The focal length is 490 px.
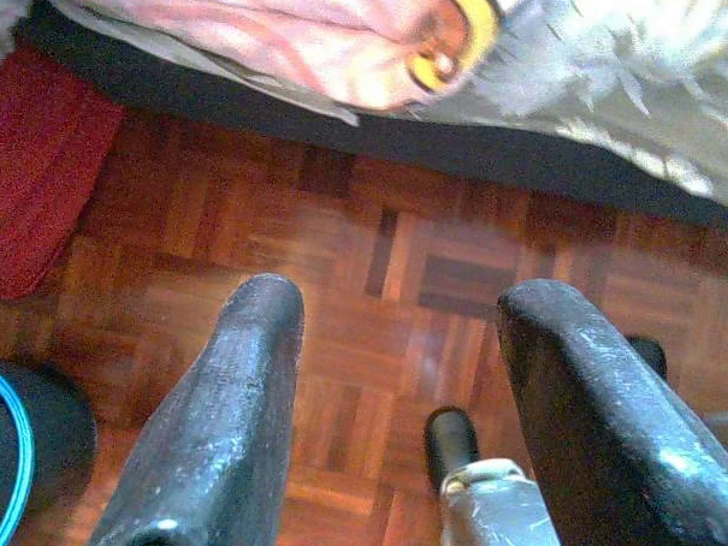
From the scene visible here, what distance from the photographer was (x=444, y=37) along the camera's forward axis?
0.270 m

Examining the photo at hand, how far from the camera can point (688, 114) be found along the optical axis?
1.174 feet

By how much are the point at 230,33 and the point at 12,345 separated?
0.642 metres

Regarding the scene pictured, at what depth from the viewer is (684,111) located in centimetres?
35.5

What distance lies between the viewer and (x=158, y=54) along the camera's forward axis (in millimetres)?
415

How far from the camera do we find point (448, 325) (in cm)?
67.9

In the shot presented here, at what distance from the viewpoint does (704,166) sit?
395 millimetres

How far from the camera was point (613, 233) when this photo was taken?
2.207 feet

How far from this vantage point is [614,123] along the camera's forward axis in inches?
15.54

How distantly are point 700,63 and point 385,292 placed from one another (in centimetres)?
45.2

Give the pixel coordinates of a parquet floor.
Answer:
(374,250)

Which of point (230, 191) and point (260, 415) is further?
point (230, 191)

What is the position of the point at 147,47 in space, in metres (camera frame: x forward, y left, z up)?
(0.408, 0.183, 0.191)

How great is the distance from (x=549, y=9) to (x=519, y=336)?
0.896 feet

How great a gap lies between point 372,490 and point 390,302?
0.264 m

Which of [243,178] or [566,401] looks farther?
[243,178]

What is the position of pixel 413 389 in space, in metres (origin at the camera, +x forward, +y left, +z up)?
(0.678, -0.068, -0.163)
